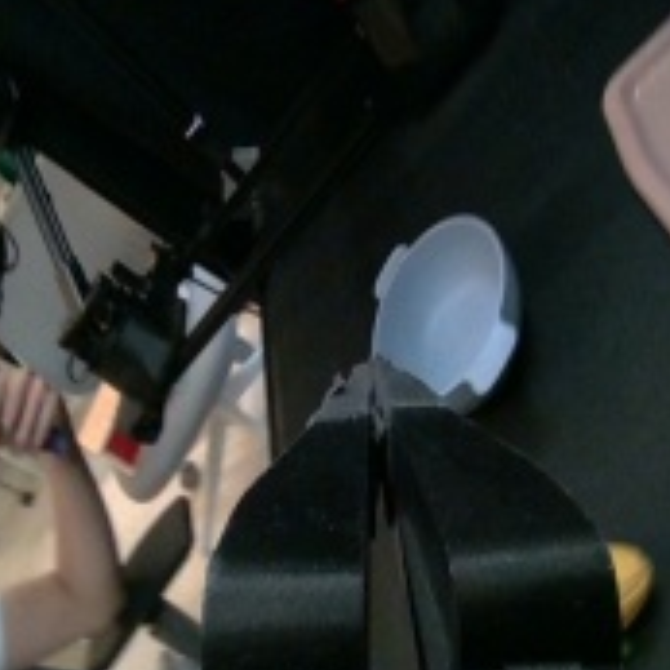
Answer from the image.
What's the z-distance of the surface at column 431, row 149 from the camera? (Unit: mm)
About 629 mm from the camera.
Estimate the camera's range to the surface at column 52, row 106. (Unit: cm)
I'd estimate 71.7 cm.
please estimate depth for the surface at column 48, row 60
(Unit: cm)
Close to 69.6 cm.
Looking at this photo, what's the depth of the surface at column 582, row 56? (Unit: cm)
Its depth is about 51.9 cm.
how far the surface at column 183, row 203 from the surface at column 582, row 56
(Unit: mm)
Roughly 517 mm in a straight line.
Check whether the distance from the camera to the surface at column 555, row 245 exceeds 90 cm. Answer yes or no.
No
